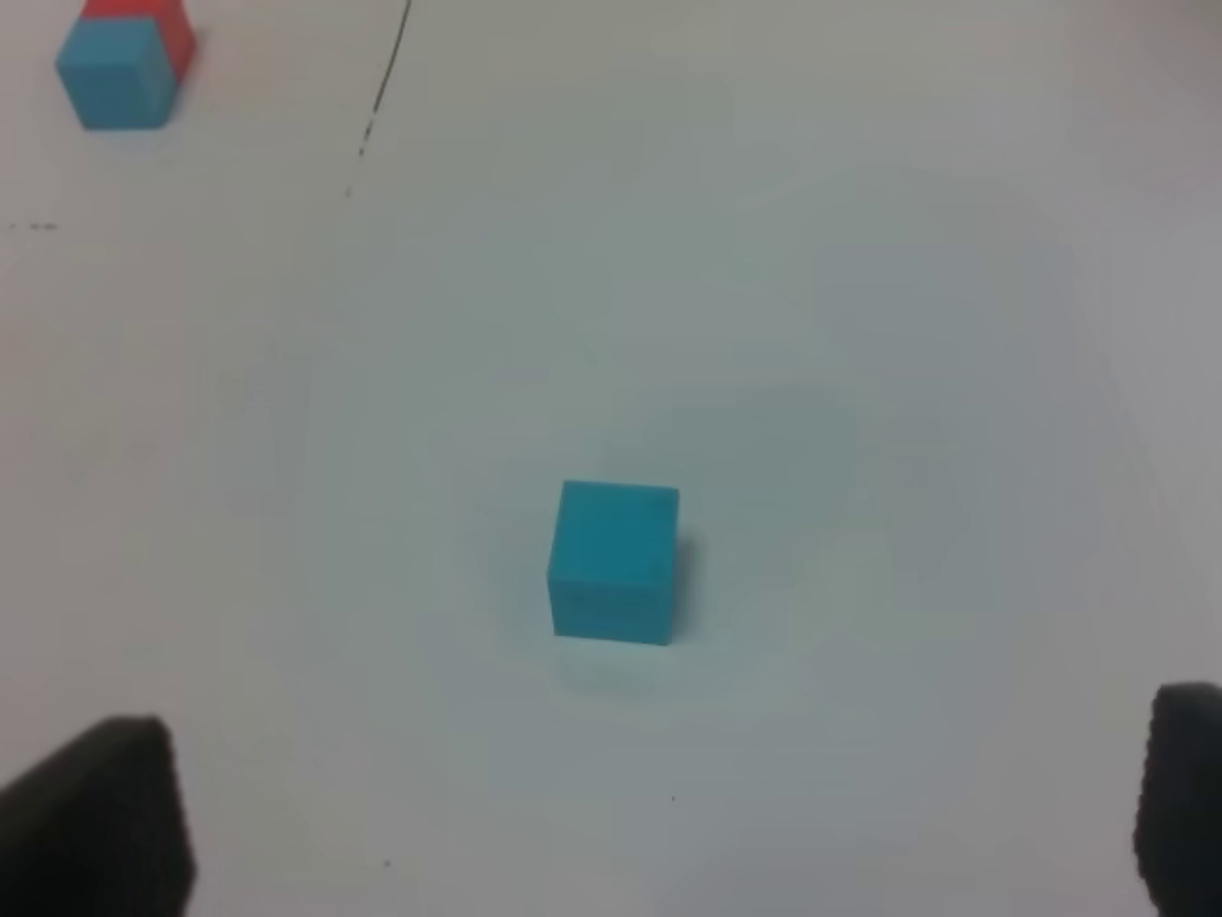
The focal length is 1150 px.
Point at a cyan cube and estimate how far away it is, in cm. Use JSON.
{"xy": [615, 560], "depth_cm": 39.6}
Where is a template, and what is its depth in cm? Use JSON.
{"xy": [125, 60], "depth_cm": 59.0}
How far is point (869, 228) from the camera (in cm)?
56.0
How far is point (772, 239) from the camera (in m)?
0.558
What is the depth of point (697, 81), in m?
0.646
